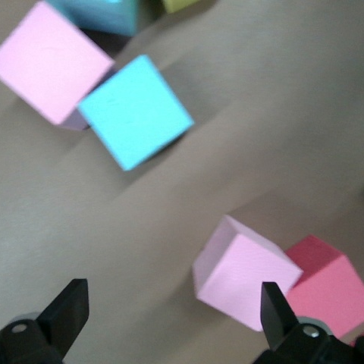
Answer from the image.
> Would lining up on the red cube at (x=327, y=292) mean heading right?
Yep
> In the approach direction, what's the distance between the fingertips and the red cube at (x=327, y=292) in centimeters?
About 6.5 centimeters
